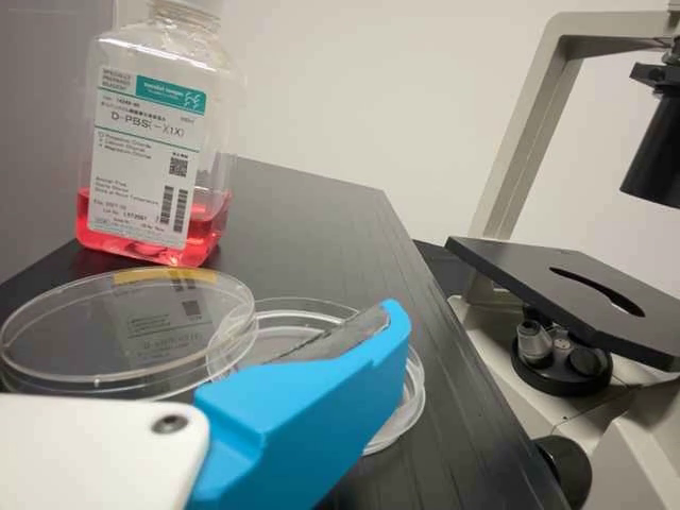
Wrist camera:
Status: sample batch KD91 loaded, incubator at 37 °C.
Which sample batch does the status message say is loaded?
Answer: KD91
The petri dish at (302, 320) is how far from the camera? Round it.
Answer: 25 cm
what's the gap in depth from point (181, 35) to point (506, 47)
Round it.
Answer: 75 cm
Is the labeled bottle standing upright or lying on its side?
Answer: Standing upright
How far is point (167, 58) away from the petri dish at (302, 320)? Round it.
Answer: 15 cm
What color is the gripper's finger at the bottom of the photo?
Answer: The gripper's finger is bright blue.
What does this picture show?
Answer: A blue-fingered gripper reaches over clear round dishes on a dark surface, with a labeled bottle of red liquid behind them and a microscope on the right.
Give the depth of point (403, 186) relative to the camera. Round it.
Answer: 111 cm
